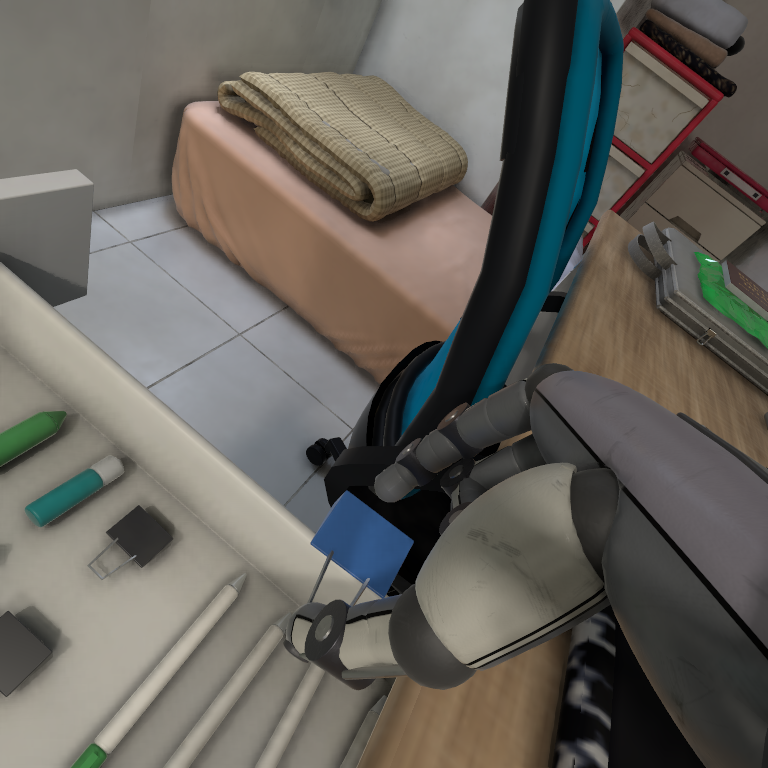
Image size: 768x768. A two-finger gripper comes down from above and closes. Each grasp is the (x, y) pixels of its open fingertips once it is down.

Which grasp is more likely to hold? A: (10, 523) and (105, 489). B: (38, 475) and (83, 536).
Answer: B

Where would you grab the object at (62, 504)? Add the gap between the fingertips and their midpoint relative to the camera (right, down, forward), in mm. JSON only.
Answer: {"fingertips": [[55, 472], [100, 515]], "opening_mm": 36, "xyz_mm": [-171, 61, 260]}

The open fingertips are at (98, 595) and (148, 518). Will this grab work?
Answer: No

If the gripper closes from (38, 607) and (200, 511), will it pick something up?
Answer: No

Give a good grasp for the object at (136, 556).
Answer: [[93, 518], [159, 583]]

